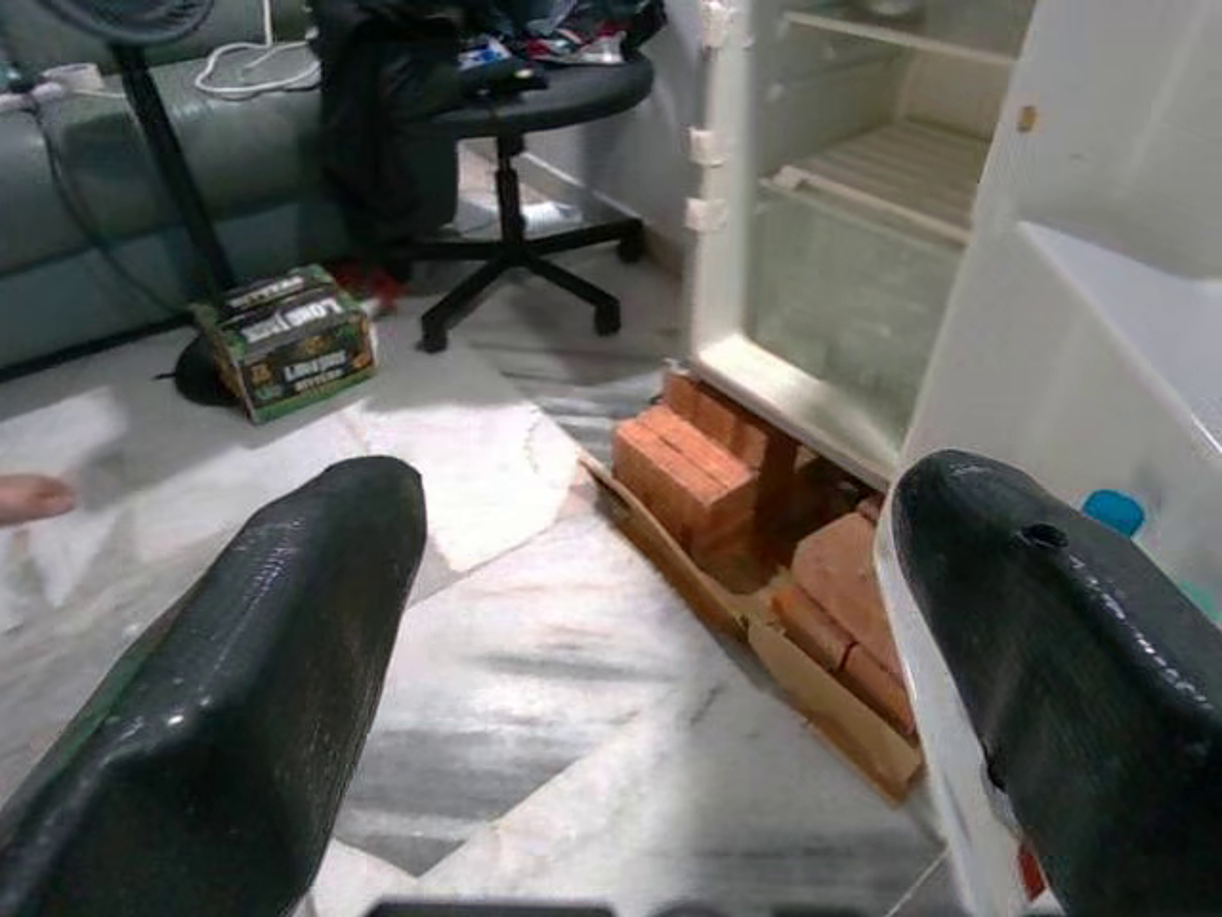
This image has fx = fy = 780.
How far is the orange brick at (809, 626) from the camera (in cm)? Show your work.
Actual span ~ 10.6 cm
Edge pixels: (776, 593), (843, 660)
Span in the image = sqrt((843 - 776)**2 + (660 - 593)**2) = 95 px
Depth = focal length * actual span / span in the image = 780 * 10.6 / 95 = 87.0 cm
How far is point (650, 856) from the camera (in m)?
0.790
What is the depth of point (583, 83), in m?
1.229
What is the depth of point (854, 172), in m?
0.876
